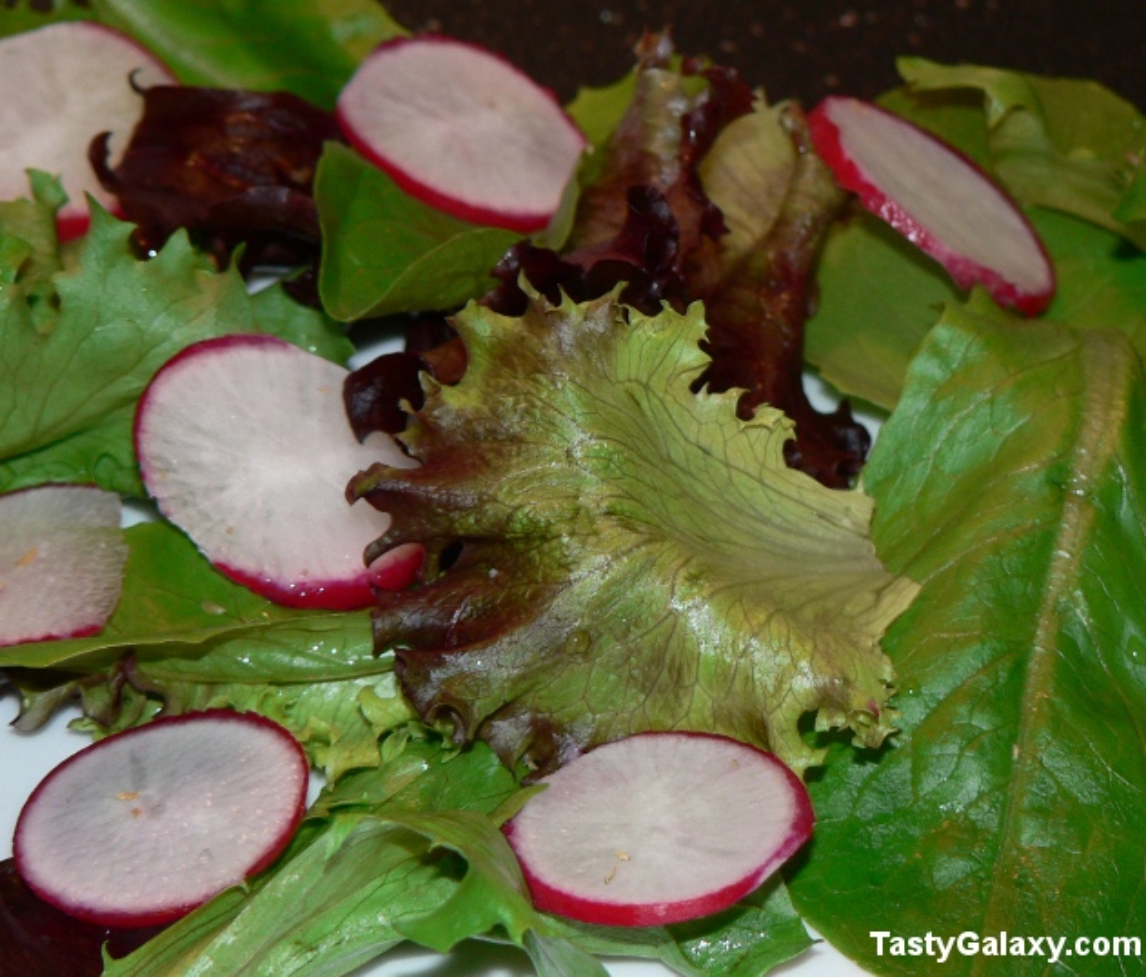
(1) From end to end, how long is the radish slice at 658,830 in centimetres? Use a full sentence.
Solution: The span of the radish slice at 658,830 along its longest direction is 2.9 centimeters.
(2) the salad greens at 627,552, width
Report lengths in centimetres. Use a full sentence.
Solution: Measured across, the salad greens at 627,552 comes to 5.7 centimeters.
